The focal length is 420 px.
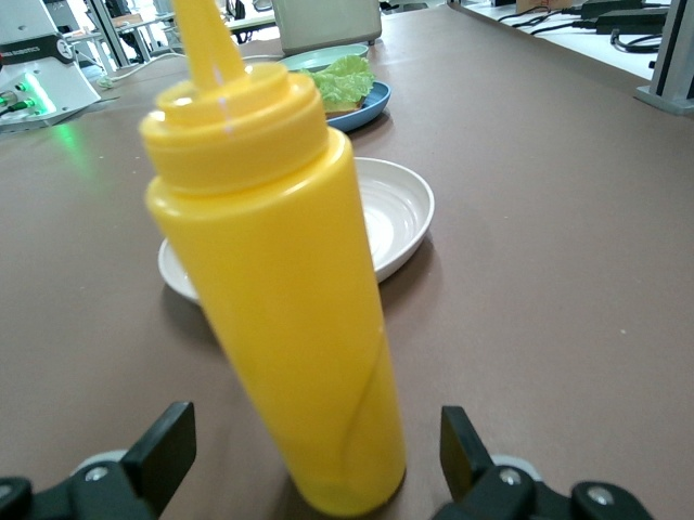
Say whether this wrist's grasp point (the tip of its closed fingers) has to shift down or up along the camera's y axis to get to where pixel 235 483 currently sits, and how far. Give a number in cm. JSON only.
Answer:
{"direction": "down", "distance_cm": 3.3}

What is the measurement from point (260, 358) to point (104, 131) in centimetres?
79.8

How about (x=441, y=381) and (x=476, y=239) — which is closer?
(x=441, y=381)

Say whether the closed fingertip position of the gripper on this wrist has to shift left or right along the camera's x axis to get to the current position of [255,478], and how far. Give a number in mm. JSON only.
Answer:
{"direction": "left", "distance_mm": 29}

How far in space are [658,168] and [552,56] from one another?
1.367ft

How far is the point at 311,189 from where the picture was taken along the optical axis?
8.0 centimetres

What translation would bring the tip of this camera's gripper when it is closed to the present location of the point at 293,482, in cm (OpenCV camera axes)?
(-1.2, 3.1, 0.6)

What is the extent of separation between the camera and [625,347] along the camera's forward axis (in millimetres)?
196

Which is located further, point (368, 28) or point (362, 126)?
point (368, 28)

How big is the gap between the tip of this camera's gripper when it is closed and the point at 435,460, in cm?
4.9

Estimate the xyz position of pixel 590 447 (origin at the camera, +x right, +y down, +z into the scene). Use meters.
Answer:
(0.093, 0.072, 0.161)

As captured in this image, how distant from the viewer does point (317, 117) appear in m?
0.08

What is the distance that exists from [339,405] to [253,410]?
10.5 centimetres

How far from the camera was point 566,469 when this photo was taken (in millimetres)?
157

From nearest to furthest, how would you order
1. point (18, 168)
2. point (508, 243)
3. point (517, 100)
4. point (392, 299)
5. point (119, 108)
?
point (392, 299) < point (508, 243) < point (517, 100) < point (18, 168) < point (119, 108)

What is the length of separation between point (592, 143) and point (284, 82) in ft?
1.27

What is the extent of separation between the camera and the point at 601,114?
433 millimetres

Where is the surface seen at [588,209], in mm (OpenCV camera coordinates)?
(168, -37, 294)

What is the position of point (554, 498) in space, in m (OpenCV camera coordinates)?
(0.050, 0.058, 0.102)

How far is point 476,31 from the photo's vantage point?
3.038 ft

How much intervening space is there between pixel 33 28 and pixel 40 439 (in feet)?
3.13

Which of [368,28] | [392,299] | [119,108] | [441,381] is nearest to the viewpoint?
[441,381]

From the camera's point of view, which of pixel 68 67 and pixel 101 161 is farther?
pixel 68 67

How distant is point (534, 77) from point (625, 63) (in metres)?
0.12

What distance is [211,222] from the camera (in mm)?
78

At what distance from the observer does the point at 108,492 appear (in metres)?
0.10

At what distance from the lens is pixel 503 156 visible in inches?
15.21
